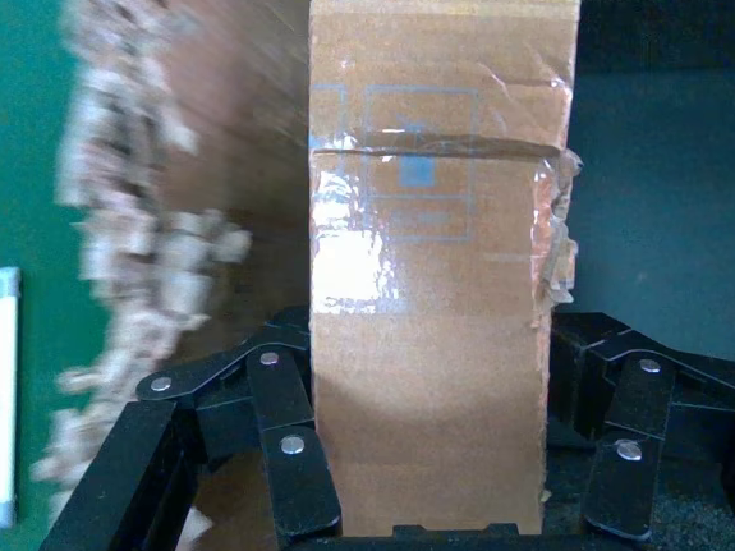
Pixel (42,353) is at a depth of 36.4 cm.
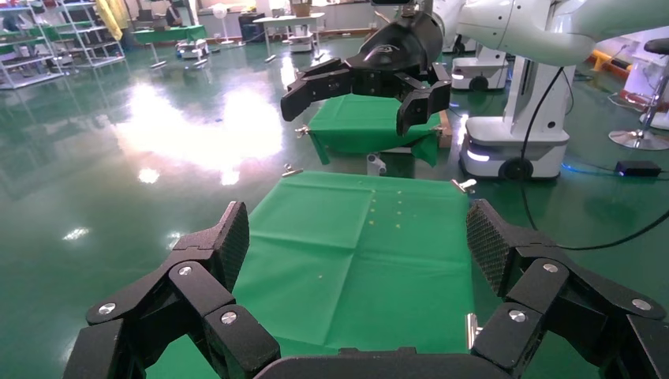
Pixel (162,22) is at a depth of 586.0 cm.
